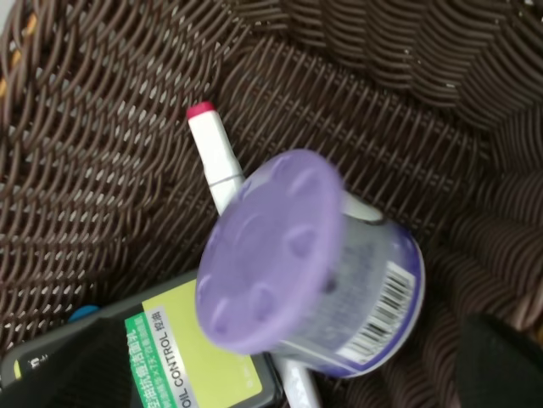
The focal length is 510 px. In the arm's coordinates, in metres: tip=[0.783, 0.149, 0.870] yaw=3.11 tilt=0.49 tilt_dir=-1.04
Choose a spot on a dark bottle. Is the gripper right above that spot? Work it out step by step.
Dark bottle: pixel (182, 358)
Spot straight below the gripper: (303, 319)
Error right in the picture ≈ -0.053 m
Error up in the picture ≈ -0.024 m
Picture right, in the arm's axes = (cos(yaw), sin(yaw)) = (cos(3.11), sin(3.11)) = (-1.000, 0.032)
Picture up, in the arm's axes = (-sin(yaw), cos(yaw)) = (-0.032, -1.000)
Move = error right × picture right + error up × picture up = -0.053 × (-1.000, 0.032) + (-0.024) × (-0.032, -1.000) = (0.054, 0.022) m
Goal = tip + move = (0.783, 0.149) + (0.054, 0.022) = (0.837, 0.171) m
Length of the move = √(0.054² + 0.022²) = 0.058 m
Lined up (within 0.02 m)? 0.058 ≥ 0.02, so no
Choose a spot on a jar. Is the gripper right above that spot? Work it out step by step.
Jar: pixel (356, 297)
Spot straight below the gripper: (303, 319)
Error right in the picture ≈ 0.013 m
Error up in the picture ≈ 0.005 m
Picture right, in the arm's axes = (cos(yaw), sin(yaw)) = (cos(3.11), sin(3.11)) = (-1.000, 0.032)
Picture up, in the arm's axes = (-sin(yaw), cos(yaw)) = (-0.032, -1.000)
Move = error right × picture right + error up × picture up = 0.013 × (-1.000, 0.032) + 0.005 × (-0.032, -1.000) = (-0.013, -0.005) m
Goal = tip + move = (0.783, 0.149) + (-0.013, -0.005) = (0.770, 0.144) m
Length of the move = √((-0.013)² + (-0.005)²) = 0.014 m
Lined up (within 0.02 m)? 0.014 < 0.02, so yes
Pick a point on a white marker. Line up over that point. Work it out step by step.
White marker: pixel (216, 166)
Spot straight below the gripper: (303, 319)
Error right in the picture ≈ -0.053 m
Error up in the picture ≈ 0.048 m
Picture right, in the arm's axes = (cos(yaw), sin(yaw)) = (cos(3.11), sin(3.11)) = (-1.000, 0.032)
Picture up, in the arm's axes = (-sin(yaw), cos(yaw)) = (-0.032, -1.000)
Move = error right × picture right + error up × picture up = -0.053 × (-1.000, 0.032) + 0.048 × (-0.032, -1.000) = (0.051, -0.050) m
Goal = tip + move = (0.783, 0.149) + (0.051, -0.050) = (0.834, 0.099) m
Length of the move = √(0.051² + (-0.050)²) = 0.071 m
Lined up already (within 0.02 m)? 0.071 ≥ 0.02, so no
